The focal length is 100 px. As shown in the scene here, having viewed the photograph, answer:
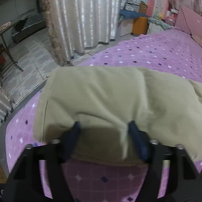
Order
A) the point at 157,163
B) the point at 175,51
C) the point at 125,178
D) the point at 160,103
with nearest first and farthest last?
the point at 157,163
the point at 125,178
the point at 160,103
the point at 175,51

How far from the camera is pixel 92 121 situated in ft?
0.348

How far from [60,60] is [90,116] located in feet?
2.923

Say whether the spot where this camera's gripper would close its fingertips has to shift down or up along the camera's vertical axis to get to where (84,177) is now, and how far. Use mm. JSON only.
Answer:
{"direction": "down", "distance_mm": 57}

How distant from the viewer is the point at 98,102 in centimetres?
11.6

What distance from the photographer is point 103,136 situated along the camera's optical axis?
0.099m

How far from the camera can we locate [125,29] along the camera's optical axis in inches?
44.34

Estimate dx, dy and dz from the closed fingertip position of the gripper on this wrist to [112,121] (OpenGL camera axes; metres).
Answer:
(0.008, 0.010, 0.025)

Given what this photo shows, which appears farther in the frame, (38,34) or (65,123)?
(38,34)

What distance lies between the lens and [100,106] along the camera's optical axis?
4.51 inches

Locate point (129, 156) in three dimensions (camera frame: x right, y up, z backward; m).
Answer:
(0.031, -0.061, -0.089)

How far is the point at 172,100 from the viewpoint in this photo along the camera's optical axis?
118 mm

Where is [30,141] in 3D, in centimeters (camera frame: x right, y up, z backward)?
(-10.4, -5.9, -10.3)

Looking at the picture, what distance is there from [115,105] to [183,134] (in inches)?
4.31

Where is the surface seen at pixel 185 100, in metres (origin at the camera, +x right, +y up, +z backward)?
(0.144, 0.000, -0.116)

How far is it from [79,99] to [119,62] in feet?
0.417

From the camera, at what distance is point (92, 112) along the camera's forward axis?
11.0cm

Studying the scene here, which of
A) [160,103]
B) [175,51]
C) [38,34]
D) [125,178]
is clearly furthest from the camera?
[38,34]

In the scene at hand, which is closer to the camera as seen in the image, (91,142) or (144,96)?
(91,142)

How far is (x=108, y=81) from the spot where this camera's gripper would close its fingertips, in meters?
0.061

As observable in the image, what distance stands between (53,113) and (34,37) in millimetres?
3043

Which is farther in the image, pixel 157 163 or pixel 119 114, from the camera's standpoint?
pixel 119 114

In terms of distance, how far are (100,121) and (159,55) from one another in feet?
0.809

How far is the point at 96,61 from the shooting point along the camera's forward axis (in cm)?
19.2

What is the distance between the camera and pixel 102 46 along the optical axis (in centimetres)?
100.3

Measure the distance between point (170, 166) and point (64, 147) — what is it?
85mm

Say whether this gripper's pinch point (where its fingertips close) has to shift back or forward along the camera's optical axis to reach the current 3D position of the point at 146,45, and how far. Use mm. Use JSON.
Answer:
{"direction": "forward", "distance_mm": 114}
